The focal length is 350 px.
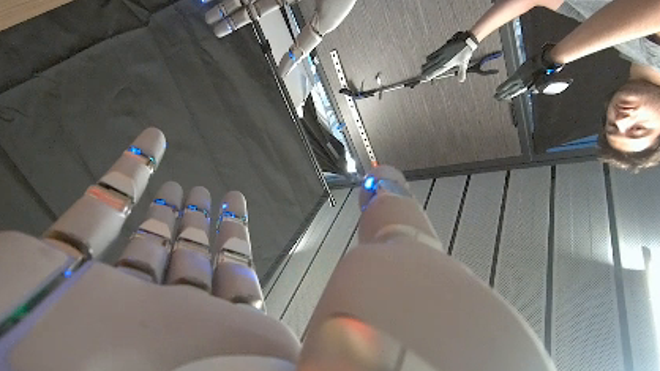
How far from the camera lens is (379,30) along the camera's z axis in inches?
80.64

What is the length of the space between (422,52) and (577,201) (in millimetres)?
985

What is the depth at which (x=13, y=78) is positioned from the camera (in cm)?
53.8

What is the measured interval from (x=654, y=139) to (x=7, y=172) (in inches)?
71.83

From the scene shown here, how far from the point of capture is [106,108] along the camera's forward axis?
68.8 cm

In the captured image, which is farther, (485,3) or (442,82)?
(442,82)

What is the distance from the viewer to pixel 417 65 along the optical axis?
2108 millimetres

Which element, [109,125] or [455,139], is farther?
[455,139]

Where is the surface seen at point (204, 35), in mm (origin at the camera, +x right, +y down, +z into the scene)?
(-340, -372, 904)

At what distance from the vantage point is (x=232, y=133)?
3.235 ft

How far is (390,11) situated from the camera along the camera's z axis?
1.988 metres

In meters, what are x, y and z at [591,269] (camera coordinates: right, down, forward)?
(0.987, 0.309, 1.606)

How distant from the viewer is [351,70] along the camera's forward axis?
7.207ft

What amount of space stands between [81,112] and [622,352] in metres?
1.713

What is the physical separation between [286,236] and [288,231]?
16 millimetres

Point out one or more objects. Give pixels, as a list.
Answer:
- person (621, 18)

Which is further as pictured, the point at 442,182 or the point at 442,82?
the point at 442,182

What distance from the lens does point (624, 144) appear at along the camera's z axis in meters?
1.432
